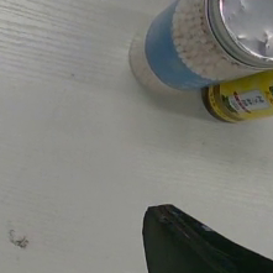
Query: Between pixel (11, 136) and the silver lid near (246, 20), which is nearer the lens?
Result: the silver lid near (246, 20)
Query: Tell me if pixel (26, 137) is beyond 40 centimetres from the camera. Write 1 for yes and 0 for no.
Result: 0
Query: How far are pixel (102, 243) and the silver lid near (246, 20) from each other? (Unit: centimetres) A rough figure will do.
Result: 20 centimetres
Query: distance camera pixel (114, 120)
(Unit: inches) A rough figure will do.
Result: 14 inches
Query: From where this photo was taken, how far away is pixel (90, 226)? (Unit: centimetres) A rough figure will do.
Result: 36 centimetres
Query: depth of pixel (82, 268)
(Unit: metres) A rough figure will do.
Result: 0.35 metres
